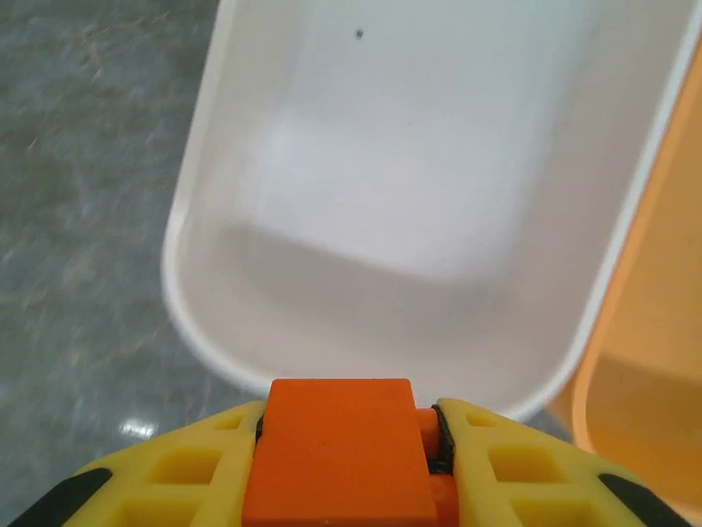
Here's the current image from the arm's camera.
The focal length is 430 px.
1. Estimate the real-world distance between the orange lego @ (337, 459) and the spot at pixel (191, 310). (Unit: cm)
10.2 cm
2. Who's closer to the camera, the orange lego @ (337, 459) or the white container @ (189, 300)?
the orange lego
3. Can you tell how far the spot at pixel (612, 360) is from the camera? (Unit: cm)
23.7 cm
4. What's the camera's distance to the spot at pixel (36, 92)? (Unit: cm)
19.9 cm
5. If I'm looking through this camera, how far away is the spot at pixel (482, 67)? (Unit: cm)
21.2 cm
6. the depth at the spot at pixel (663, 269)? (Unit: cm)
23.4 cm
